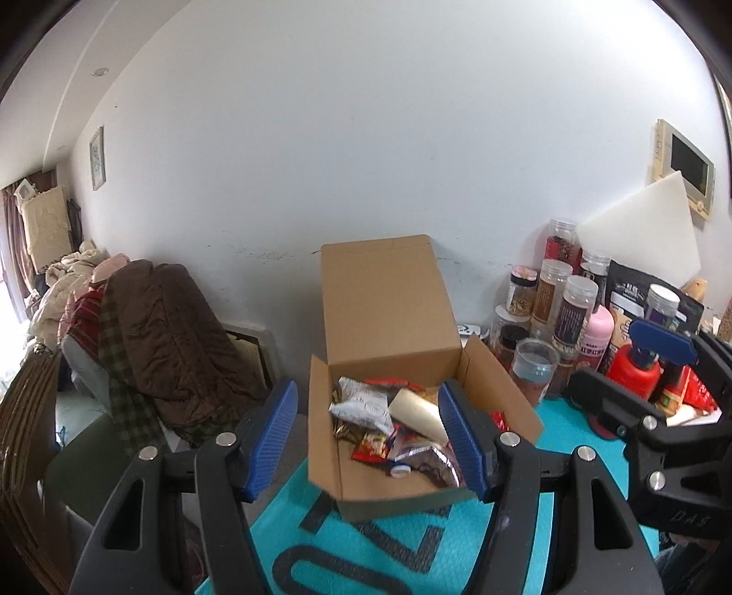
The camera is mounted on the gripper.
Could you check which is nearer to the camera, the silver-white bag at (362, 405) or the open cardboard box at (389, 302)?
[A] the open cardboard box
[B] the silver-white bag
[B]
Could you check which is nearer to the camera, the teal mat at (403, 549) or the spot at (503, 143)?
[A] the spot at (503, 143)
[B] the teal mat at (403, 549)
[B]
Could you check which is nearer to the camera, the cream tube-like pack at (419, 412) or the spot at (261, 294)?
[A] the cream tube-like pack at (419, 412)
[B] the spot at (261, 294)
[A]
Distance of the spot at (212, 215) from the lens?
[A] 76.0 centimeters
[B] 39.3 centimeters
[A]
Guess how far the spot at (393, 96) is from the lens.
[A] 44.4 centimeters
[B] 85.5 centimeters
[A]
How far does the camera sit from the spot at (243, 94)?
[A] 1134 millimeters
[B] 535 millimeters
[B]
